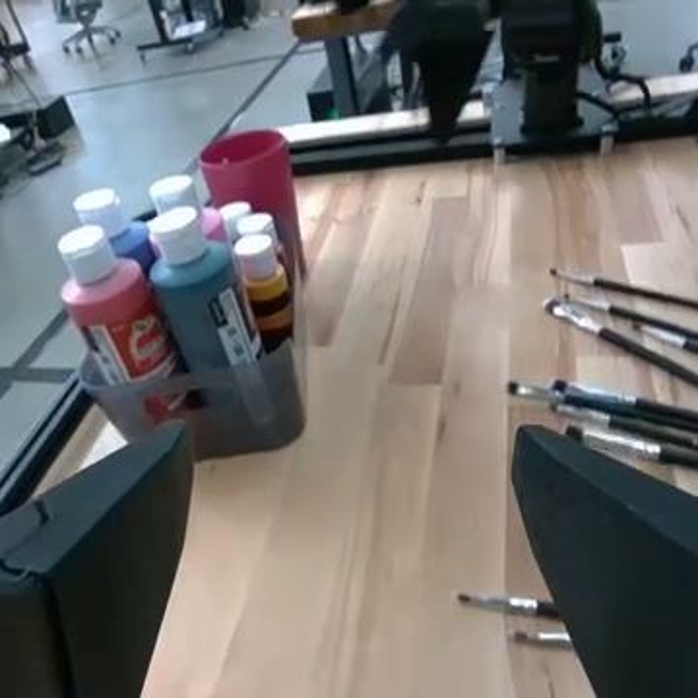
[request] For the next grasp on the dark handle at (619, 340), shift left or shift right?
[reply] right
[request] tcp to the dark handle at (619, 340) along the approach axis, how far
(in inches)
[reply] 12.1 in
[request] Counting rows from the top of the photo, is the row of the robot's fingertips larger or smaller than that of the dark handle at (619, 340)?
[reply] larger
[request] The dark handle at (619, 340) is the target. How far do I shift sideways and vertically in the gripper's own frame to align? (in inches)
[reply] right 8.2 in and down 3.2 in
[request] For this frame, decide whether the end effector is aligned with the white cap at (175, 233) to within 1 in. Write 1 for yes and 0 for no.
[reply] 0
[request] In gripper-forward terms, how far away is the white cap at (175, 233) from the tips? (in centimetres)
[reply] 24.8 cm
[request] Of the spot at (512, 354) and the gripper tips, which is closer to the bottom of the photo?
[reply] the gripper tips
